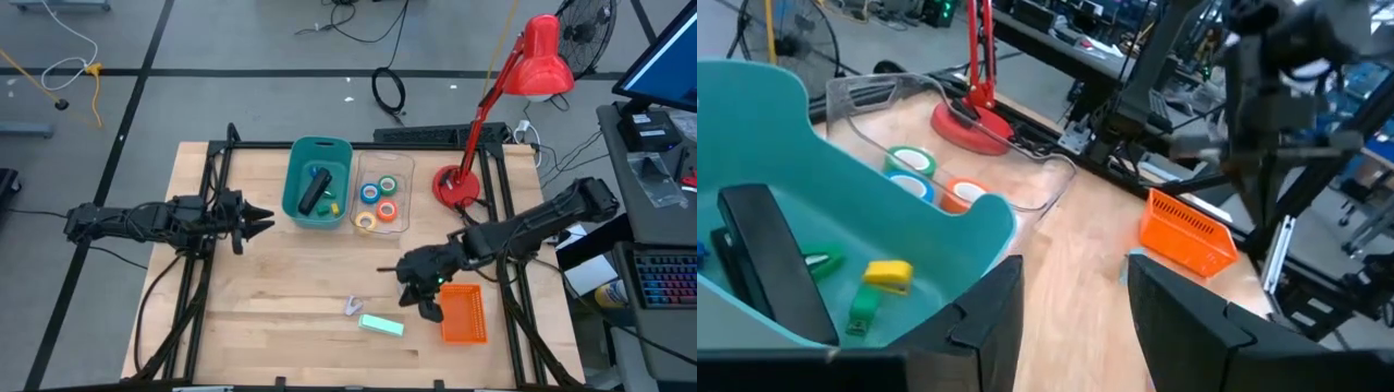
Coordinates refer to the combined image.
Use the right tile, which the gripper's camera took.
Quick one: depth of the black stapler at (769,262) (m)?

0.26 m.

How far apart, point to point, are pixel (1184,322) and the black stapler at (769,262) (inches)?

11 in.

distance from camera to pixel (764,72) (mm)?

306 mm.

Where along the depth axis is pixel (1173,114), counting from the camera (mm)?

1248 mm.

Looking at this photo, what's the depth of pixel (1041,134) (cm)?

76 cm.

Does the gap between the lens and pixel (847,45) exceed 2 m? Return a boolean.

True

